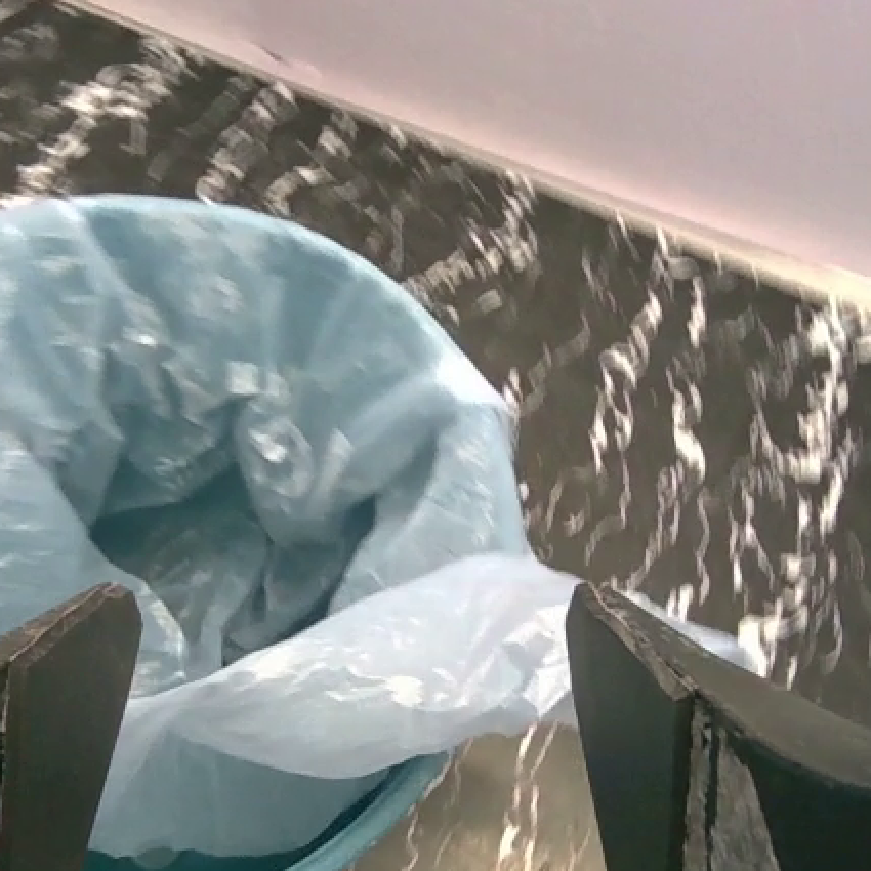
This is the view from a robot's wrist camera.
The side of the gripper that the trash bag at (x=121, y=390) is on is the left.
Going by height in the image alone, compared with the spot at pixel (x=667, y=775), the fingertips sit higher.
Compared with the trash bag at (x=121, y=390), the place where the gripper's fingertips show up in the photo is lower.
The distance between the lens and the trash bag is 13.7 inches.
